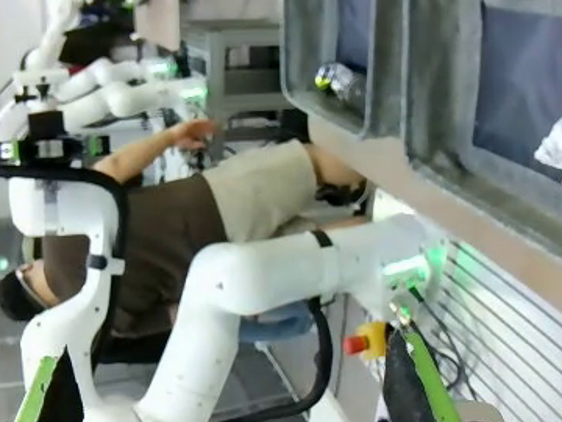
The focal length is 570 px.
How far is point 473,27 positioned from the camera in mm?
583

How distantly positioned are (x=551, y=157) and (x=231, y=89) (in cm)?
193.9

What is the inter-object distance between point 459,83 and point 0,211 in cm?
592.5

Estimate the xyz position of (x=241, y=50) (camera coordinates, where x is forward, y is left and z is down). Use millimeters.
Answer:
(2357, 160, -676)

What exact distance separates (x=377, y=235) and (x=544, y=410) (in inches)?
16.25

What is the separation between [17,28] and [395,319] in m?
5.67

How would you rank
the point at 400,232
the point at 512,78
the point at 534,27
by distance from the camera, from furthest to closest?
the point at 400,232 → the point at 512,78 → the point at 534,27

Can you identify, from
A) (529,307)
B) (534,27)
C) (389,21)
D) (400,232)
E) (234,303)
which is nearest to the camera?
(534,27)

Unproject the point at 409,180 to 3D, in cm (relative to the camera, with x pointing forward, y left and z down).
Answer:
(77.6, -17.8, -4.1)

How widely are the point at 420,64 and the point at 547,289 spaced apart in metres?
0.27

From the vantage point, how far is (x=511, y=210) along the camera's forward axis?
1.760 feet

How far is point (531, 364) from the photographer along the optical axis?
0.76 metres

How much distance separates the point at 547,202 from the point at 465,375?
479mm

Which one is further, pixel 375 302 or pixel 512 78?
pixel 375 302

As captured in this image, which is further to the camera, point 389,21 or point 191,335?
point 191,335

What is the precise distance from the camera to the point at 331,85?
86.9 cm

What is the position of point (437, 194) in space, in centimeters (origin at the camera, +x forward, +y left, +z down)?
(71.5, -20.1, -2.0)

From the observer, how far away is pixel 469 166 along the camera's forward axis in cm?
63.3

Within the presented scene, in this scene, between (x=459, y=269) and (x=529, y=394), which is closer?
(x=529, y=394)

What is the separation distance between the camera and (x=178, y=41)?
2098 millimetres

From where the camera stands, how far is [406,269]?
96.5 cm

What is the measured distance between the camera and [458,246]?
901mm

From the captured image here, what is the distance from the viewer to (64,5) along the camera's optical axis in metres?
2.07
